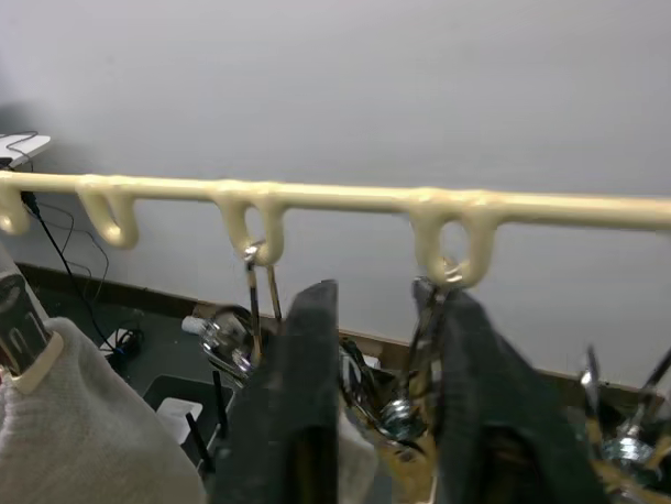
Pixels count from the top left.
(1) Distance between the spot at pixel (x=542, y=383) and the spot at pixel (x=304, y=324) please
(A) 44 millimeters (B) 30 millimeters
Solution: (A) 44 millimeters
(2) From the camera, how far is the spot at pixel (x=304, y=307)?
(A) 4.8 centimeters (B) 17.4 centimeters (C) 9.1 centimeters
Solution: (C) 9.1 centimeters
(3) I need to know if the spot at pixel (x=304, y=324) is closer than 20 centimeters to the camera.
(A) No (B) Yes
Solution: (B) Yes
